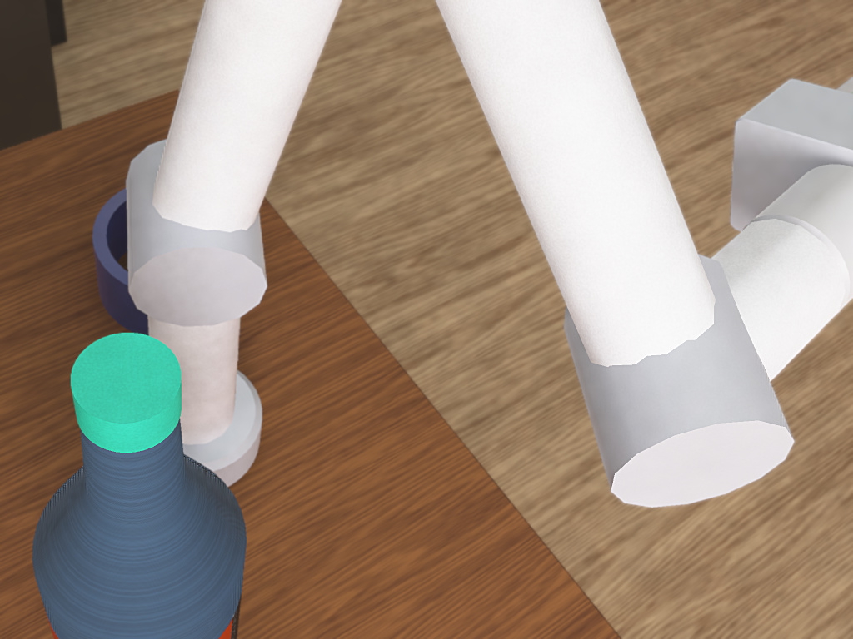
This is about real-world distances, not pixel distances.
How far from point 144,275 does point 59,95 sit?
5.091ft

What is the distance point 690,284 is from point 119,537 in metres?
0.197

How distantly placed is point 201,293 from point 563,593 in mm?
287

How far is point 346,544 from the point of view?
606 mm

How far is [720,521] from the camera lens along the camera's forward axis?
160.2 cm

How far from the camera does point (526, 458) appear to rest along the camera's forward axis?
1.605 m

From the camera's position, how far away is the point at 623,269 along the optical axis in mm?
316

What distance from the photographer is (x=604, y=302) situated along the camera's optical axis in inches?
12.67

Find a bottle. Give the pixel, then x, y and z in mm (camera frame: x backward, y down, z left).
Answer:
(137, 512), at (-337, 61, 91)

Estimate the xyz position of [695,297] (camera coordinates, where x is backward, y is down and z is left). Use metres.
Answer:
(-0.324, -0.007, -0.081)

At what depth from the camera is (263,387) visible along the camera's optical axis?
655 millimetres

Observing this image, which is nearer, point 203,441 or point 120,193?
point 203,441

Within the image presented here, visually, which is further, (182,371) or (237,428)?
(237,428)

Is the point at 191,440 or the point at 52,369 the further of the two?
the point at 52,369

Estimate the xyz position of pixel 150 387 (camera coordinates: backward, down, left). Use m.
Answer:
(-0.300, 0.019, 0.077)

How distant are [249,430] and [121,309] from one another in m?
0.120

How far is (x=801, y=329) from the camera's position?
0.354 metres

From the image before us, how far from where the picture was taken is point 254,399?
60.9 centimetres
